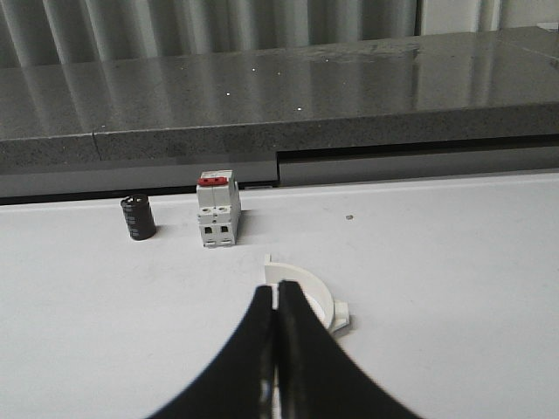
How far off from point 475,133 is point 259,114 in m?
0.27

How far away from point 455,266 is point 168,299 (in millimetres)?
268

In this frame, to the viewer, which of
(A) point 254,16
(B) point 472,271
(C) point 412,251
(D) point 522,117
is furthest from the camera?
(A) point 254,16

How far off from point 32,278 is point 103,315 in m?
0.11

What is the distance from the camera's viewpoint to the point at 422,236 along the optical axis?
1.479ft

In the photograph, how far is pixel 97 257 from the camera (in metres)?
0.47

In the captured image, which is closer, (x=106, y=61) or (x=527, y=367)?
(x=527, y=367)

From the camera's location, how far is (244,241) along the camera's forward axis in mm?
471

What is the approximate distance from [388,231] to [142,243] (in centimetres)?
27.2

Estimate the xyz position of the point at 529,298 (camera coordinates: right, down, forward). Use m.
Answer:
(0.209, 0.082, 0.359)

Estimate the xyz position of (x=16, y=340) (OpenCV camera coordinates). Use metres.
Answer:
(-0.220, 0.119, 0.366)

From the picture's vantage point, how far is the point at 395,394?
290 mm

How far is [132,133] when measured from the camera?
0.55m

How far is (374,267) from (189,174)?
11.44 inches

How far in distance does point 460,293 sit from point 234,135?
316 millimetres

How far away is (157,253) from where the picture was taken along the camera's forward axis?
18.24 inches

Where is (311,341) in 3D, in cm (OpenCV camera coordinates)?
(0.7, 2.7, 8.3)

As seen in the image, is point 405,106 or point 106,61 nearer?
point 405,106

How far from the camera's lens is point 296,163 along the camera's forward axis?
1.877 ft

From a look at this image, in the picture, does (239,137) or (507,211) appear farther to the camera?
(239,137)

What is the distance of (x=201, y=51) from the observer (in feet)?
3.54

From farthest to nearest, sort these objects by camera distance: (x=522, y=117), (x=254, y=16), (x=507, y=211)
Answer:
(x=254, y=16)
(x=522, y=117)
(x=507, y=211)

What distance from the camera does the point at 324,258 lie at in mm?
432
